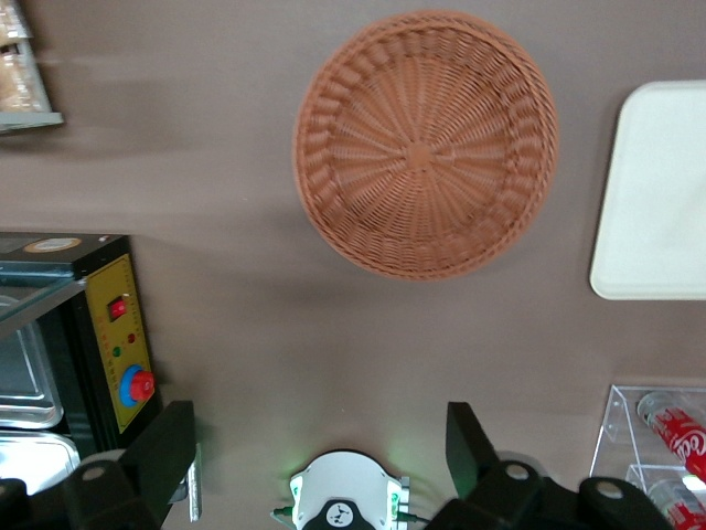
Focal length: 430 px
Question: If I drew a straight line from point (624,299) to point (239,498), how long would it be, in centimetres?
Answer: 70.5cm

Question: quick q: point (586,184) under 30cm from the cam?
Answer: no

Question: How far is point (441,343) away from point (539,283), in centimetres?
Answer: 16.0cm

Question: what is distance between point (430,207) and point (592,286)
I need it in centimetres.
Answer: 24.7cm

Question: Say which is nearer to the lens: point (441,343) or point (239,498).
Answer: point (441,343)

